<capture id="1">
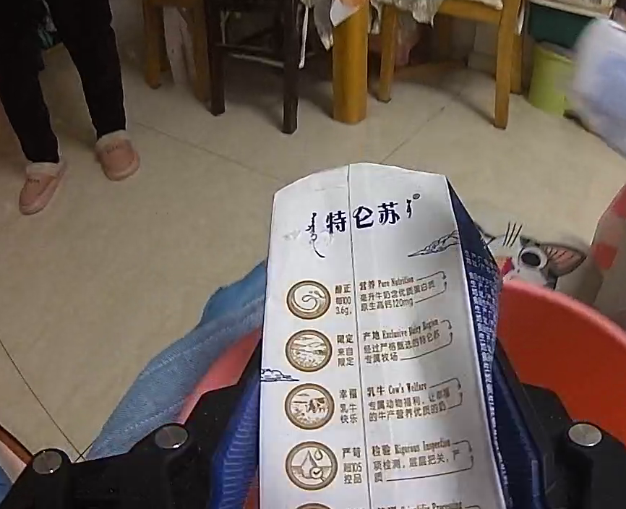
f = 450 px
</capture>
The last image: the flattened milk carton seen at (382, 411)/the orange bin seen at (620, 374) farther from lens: orange bin
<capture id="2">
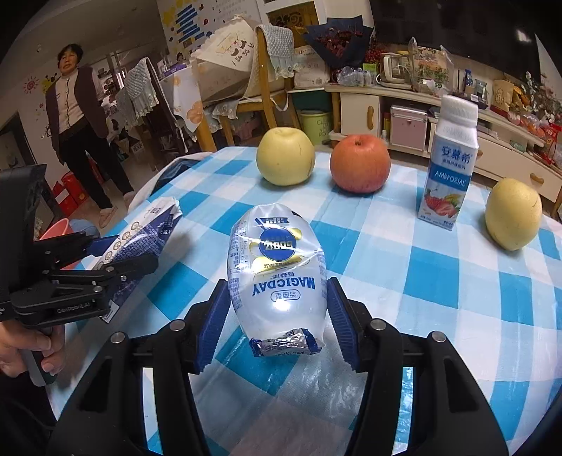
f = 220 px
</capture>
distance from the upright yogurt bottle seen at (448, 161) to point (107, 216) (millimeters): 1935
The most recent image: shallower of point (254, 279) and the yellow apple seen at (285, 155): point (254, 279)
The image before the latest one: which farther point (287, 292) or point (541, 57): point (541, 57)
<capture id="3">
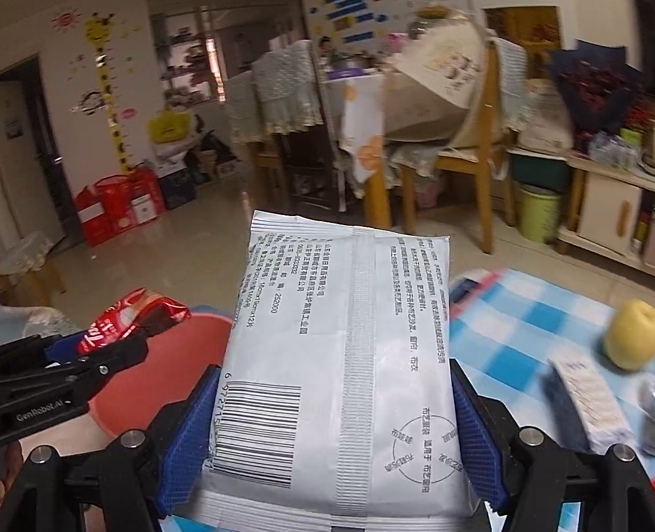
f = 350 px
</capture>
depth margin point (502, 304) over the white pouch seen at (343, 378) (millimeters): 340
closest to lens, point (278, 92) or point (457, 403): point (457, 403)
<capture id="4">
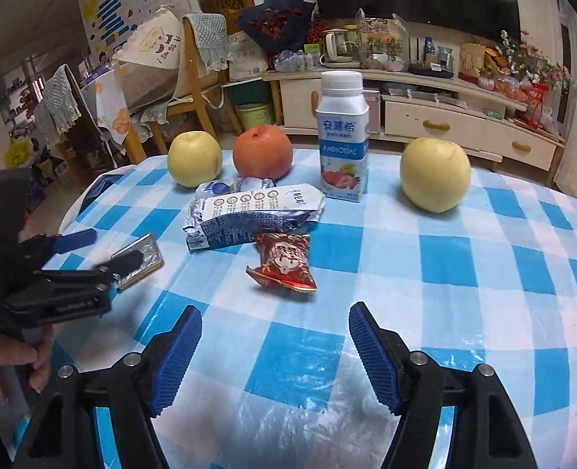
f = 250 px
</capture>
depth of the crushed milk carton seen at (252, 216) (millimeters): 225
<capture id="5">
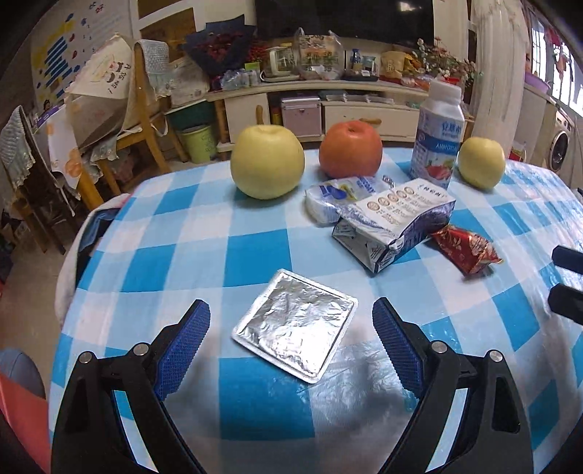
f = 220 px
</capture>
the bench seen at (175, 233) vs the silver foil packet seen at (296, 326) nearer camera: silver foil packet
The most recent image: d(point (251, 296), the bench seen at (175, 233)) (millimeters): 120
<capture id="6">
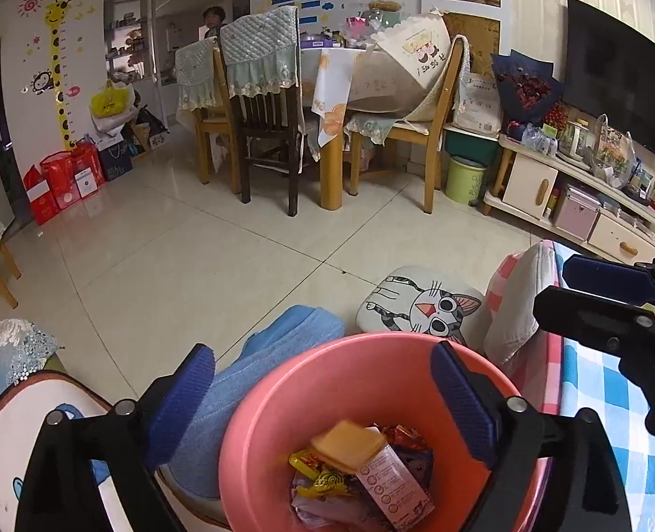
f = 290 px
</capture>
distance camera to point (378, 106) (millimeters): 1189
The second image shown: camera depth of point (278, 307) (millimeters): 97
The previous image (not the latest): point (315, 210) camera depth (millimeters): 205
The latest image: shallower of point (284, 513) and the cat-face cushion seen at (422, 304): point (284, 513)
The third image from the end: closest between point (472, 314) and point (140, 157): point (472, 314)
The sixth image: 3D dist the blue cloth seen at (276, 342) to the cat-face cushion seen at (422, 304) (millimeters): 396
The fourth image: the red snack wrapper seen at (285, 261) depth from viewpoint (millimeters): 186
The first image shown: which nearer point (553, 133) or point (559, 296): point (559, 296)
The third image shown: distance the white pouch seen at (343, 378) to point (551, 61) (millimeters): 1614
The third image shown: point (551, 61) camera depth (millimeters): 1049
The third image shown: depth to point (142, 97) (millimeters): 2638
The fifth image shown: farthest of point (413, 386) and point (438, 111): point (438, 111)
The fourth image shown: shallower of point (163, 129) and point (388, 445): point (388, 445)
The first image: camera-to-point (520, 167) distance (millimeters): 1168
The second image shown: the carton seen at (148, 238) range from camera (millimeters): 160
